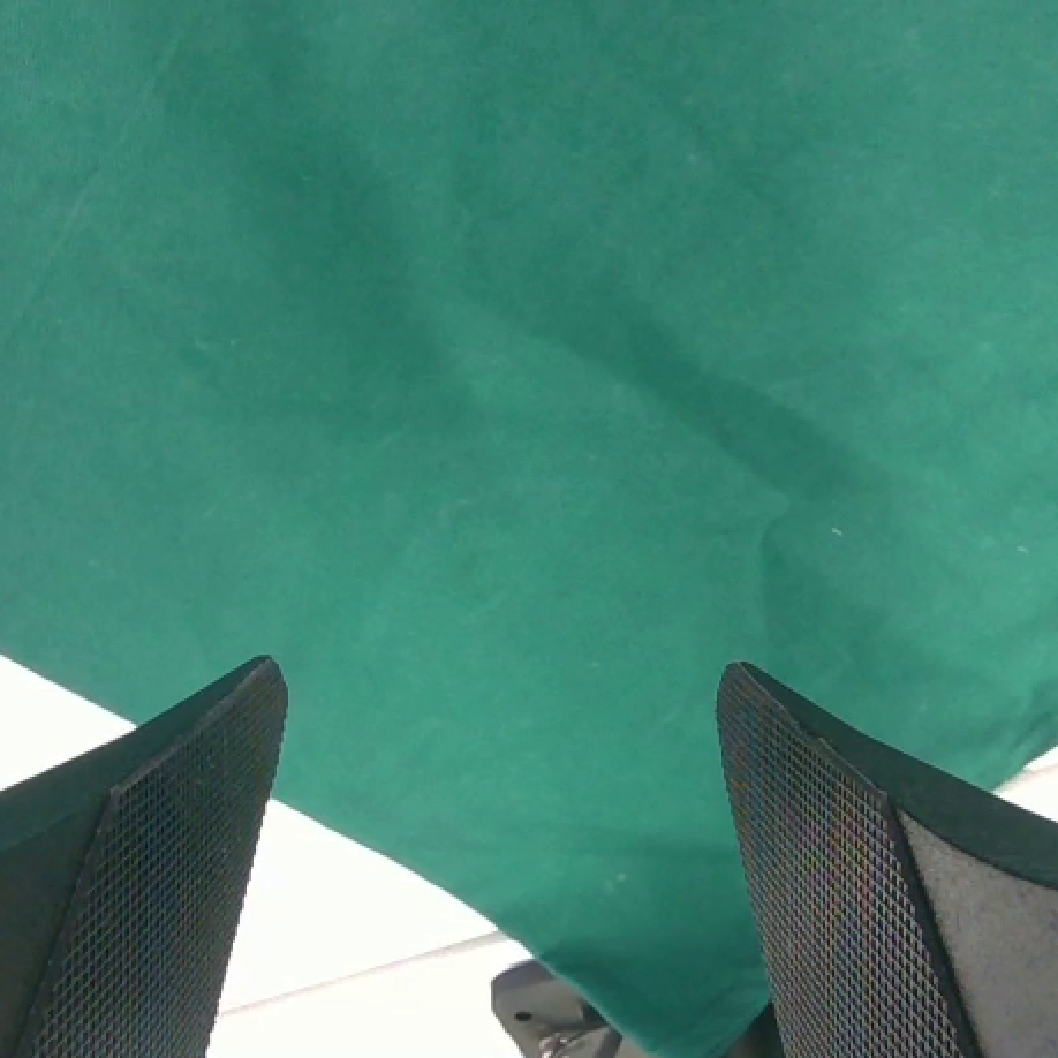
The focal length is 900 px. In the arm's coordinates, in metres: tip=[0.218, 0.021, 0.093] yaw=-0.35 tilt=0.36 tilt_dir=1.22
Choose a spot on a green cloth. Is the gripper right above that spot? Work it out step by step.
Green cloth: at (519, 363)
Where the gripper would land: (503, 476)
Offset right in the image: about 0.003 m
Offset up in the image: about 0.029 m
Image right, in the arm's axes = (cos(yaw), sin(yaw)) = (cos(-0.35), sin(-0.35)) = (0.939, -0.343)
Image up, in the arm's axes = (-sin(yaw), cos(yaw)) = (0.343, 0.939)
Move = offset right * image right + offset up * image up = 0.003 * (0.939, -0.343) + 0.029 * (0.343, 0.939) = (0.013, 0.026) m
Target = tip + move = (0.218, 0.021) + (0.013, 0.026) = (0.231, 0.047) m
Distance to move = sqrt(0.013^2 + 0.026^2) = 0.029 m
Lined up (within 0.02 m)? 0.029 >= 0.02, so no
